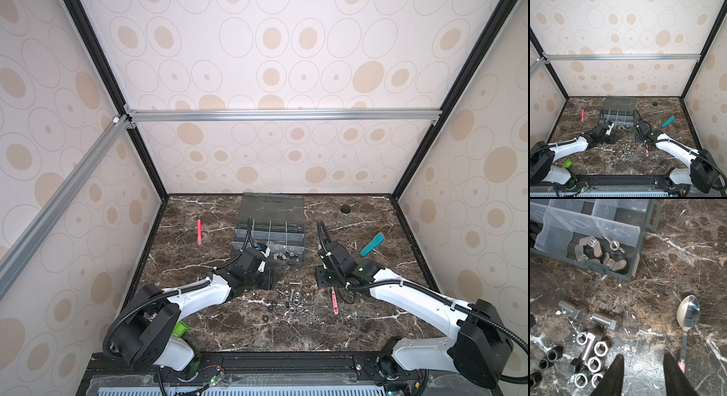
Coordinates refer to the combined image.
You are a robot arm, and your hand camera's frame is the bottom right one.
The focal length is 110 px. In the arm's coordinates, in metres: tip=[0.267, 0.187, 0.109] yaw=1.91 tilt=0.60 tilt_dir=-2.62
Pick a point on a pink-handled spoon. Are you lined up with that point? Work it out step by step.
Pink-handled spoon: pixel (688, 311)
Spot straight below the gripper: (650, 334)
Offset right in the picture ≈ 0.061 m
Offset up in the picture ≈ 0.037 m
Picture right, in the arm's axes = (cos(yaw), sin(yaw)) = (cos(1.91), sin(1.91)) = (-0.333, 0.943)
Picture up, in the arm's axes = (-sin(yaw), cos(yaw)) = (-0.943, -0.333)
Move = offset right × picture right + offset up × picture up = 0.061 × (-0.333, 0.943) + 0.037 × (-0.943, -0.333) = (-0.055, 0.045) m
New position = tip + move = (0.267, 0.187) + (-0.055, 0.045) = (0.212, 0.232) m
Length of the move = √((-0.055)² + 0.045²) = 0.071 m
Lined up (within 0.02 m)? 0.071 ≥ 0.02, so no
